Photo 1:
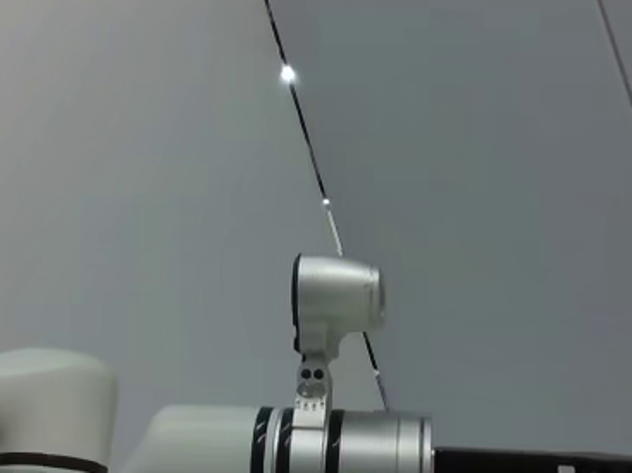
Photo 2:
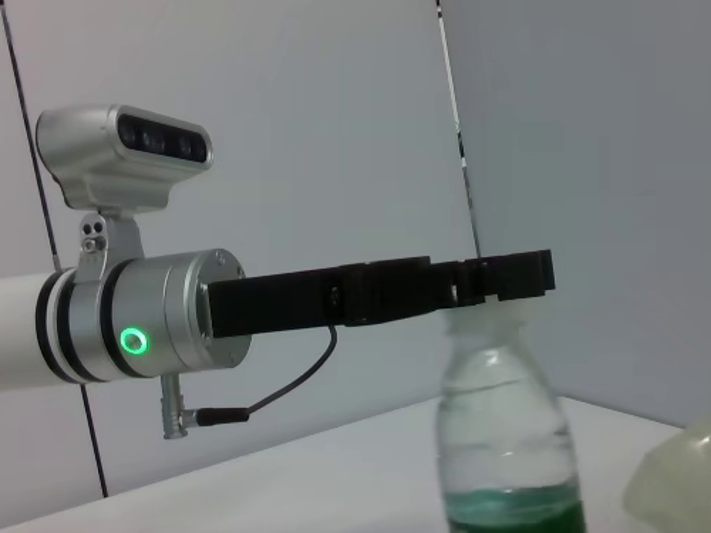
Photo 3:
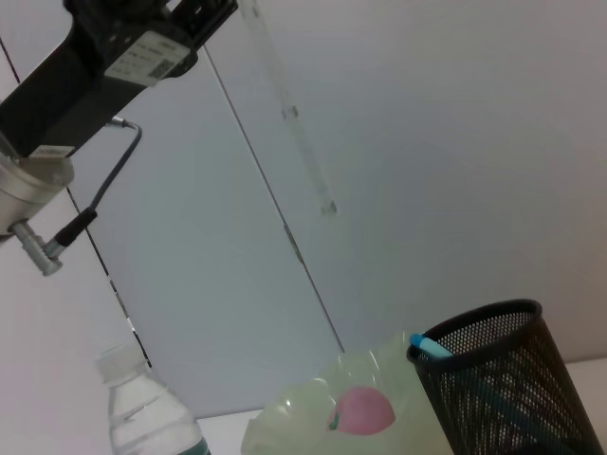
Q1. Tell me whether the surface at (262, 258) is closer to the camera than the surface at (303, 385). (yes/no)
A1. no

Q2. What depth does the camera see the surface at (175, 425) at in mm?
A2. Roughly 397 millimetres from the viewpoint.

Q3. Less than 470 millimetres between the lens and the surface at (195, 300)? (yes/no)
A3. no

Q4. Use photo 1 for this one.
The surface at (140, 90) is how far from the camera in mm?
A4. Depth: 988 millimetres.

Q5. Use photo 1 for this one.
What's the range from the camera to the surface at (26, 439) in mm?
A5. Depth: 483 millimetres.

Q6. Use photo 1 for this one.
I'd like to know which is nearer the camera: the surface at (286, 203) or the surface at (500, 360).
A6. Going with the surface at (500, 360).

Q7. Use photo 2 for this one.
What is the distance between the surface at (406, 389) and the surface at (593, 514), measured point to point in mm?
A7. Somewhere around 349 millimetres.

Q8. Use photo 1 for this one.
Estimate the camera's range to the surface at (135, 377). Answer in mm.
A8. I'd say 919 millimetres.

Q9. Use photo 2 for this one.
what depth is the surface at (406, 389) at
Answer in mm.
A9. Its depth is about 881 millimetres.

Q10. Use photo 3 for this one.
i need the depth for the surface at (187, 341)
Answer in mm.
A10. That's 841 millimetres.

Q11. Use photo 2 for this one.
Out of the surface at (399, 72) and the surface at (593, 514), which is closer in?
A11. It looks like the surface at (593, 514) is nearer.

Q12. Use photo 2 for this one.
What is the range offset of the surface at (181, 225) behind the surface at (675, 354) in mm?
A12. 129 millimetres behind.

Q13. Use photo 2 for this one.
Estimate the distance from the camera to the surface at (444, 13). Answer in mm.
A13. Around 858 millimetres.

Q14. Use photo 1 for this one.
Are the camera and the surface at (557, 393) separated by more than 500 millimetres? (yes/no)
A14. yes

